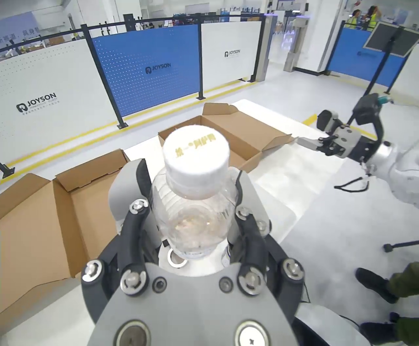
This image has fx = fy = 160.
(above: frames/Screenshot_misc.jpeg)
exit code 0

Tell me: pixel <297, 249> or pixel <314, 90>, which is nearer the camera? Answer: pixel <297, 249>
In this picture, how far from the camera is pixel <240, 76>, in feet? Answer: 10.8
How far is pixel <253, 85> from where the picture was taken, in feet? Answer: 10.8
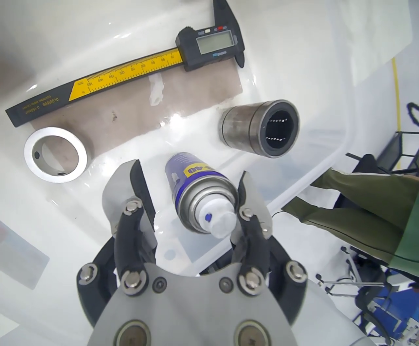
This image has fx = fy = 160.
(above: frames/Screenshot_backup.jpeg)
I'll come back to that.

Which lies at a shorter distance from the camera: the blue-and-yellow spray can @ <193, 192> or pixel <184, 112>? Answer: blue-and-yellow spray can @ <193, 192>
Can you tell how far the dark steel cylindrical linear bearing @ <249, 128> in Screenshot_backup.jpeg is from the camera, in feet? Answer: 0.5
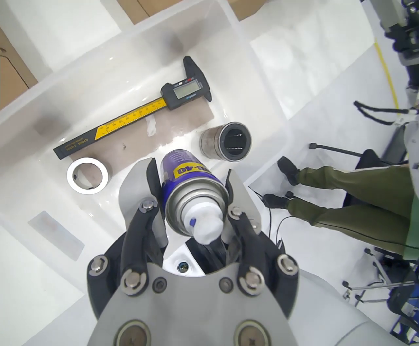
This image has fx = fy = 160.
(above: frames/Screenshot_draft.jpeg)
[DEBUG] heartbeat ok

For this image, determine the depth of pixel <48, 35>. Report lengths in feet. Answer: 0.6
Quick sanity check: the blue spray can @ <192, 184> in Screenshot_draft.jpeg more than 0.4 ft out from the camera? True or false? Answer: false
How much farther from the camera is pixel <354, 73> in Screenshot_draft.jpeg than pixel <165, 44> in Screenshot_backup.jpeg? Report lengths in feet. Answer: 4.1
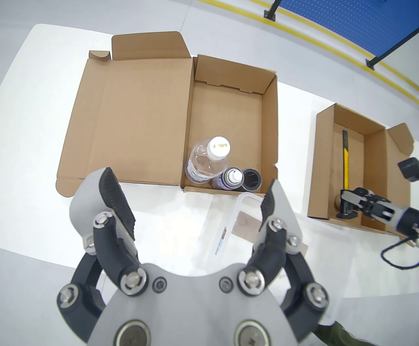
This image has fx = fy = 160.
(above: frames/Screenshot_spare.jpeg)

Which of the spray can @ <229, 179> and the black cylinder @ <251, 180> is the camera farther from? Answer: black cylinder
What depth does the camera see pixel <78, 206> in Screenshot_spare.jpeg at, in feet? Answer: 0.3
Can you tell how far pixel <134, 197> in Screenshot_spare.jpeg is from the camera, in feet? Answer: 1.2
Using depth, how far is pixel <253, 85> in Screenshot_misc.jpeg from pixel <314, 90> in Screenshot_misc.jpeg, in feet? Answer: 4.2
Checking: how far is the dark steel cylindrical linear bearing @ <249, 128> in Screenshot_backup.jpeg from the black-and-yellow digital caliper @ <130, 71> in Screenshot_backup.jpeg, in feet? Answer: 0.4
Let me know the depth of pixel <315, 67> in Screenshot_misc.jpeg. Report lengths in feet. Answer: 11.9
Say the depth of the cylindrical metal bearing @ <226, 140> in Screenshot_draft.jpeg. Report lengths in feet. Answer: 0.7
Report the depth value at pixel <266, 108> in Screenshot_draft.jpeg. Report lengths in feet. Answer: 0.7
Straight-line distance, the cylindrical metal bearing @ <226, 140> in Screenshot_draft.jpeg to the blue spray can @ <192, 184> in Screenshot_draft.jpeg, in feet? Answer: 0.4
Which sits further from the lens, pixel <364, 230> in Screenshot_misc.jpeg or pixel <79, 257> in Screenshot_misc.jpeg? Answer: pixel <364, 230> in Screenshot_misc.jpeg
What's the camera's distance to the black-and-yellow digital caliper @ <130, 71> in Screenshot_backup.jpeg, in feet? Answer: 0.5
